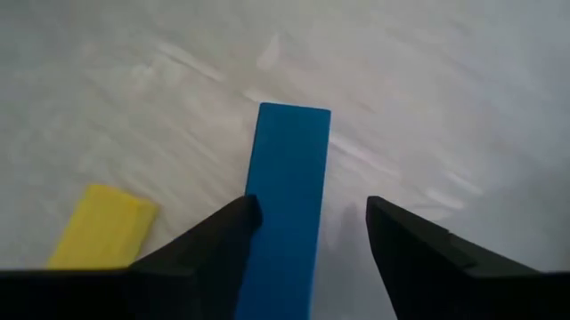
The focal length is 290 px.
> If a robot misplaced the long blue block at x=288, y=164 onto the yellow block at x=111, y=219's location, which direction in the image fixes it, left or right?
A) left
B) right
B)
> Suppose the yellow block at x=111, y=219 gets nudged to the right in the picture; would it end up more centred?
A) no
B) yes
B)
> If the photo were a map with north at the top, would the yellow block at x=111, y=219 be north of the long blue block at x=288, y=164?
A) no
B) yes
A)
